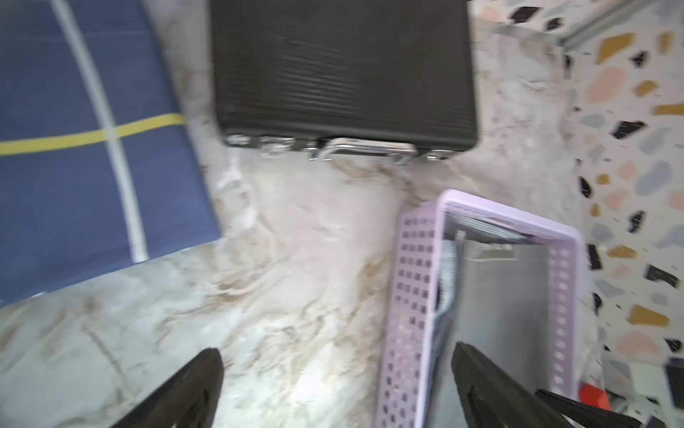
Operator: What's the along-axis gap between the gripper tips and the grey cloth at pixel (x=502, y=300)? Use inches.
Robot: Close to 6.1 inches.
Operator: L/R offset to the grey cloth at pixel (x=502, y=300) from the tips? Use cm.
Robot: 19.8 centimeters right, approximately.
